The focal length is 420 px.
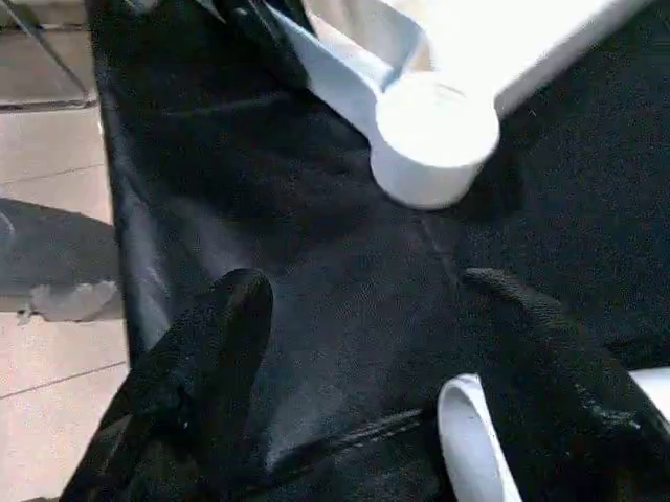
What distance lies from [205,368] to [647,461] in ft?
0.206

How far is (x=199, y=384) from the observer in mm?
64

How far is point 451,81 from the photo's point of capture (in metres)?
0.218

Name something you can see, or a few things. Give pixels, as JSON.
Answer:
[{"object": "round socket", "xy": [434, 141]}]

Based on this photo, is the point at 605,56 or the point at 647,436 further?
the point at 605,56

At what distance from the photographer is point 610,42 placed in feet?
1.009

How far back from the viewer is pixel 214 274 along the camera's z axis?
18.7 cm

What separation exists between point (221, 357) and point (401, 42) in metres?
0.241

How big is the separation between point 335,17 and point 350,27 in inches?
0.49

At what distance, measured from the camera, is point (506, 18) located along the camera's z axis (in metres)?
0.283

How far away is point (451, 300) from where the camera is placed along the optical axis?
193mm

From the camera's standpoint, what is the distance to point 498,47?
0.266m

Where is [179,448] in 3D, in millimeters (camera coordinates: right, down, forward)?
(-23, 29, 62)

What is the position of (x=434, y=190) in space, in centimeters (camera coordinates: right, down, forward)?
(5.0, -3.1, 20.7)

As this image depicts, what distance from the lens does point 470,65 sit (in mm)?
256
